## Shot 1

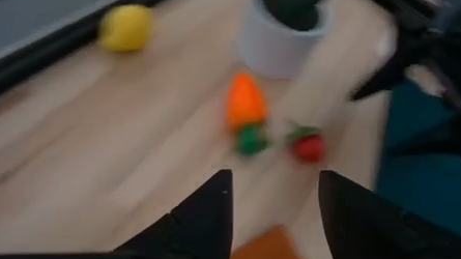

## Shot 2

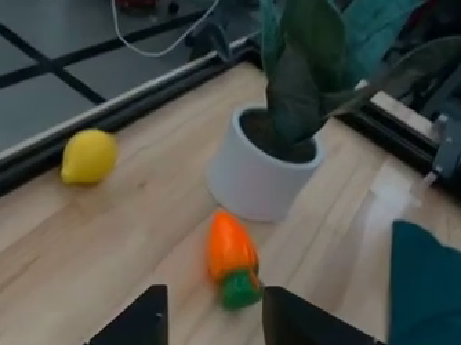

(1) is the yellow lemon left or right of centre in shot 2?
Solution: left
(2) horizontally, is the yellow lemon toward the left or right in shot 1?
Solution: left
